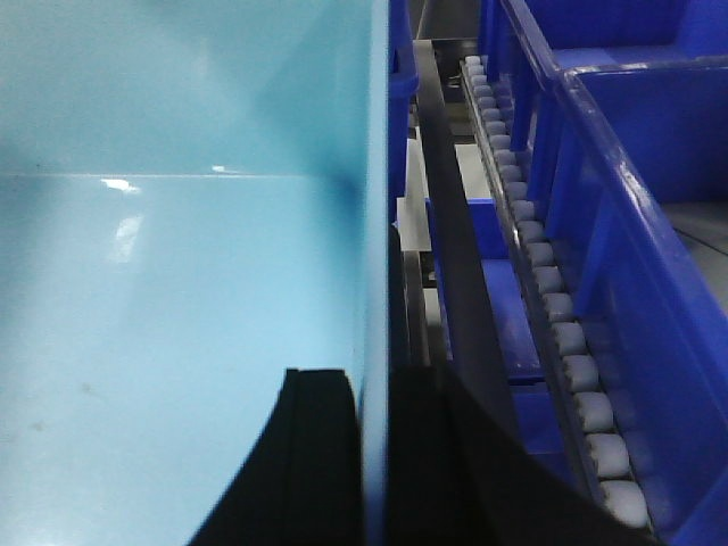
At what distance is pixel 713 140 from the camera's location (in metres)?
0.560

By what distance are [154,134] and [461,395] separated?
175mm

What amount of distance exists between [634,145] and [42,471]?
21.64 inches

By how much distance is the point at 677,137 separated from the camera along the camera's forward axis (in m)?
0.555

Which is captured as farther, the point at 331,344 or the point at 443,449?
the point at 331,344

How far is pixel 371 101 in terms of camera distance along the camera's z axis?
0.154m

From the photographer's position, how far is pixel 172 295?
0.212 metres

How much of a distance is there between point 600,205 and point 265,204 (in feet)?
0.945

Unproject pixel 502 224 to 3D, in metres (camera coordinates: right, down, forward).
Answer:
(0.156, -0.034, 0.631)

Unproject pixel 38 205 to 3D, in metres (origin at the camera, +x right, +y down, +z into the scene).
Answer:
(-0.129, -0.020, 0.226)

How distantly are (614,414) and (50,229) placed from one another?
0.391 metres

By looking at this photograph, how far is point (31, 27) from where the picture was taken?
0.206 metres

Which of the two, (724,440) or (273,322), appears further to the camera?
(724,440)

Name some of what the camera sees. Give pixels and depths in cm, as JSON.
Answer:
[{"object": "roller track", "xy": [569, 341], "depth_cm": 46.9}]

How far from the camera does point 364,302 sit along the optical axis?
4.80 inches

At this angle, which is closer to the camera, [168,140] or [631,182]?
[168,140]

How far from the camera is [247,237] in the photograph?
0.716 feet

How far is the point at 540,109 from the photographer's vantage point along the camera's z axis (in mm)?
538
